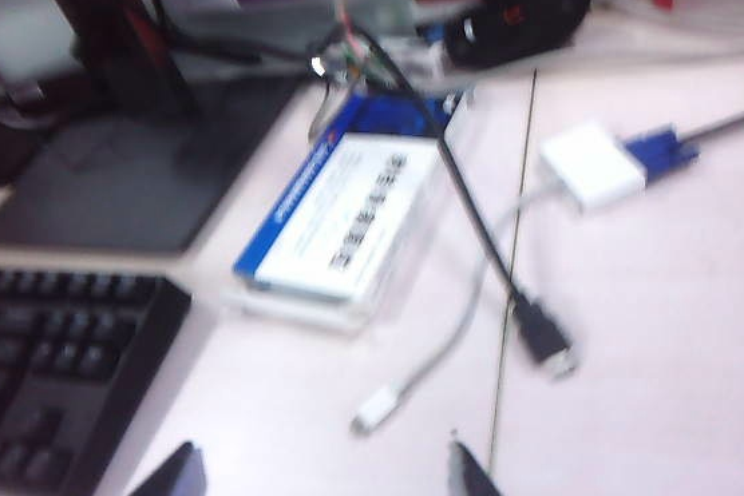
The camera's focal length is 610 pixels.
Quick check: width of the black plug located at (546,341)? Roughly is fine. I'd estimate 2 cm.
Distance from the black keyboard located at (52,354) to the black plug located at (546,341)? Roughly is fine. That's roughly 29 cm.
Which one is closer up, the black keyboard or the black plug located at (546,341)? The black plug is closest.
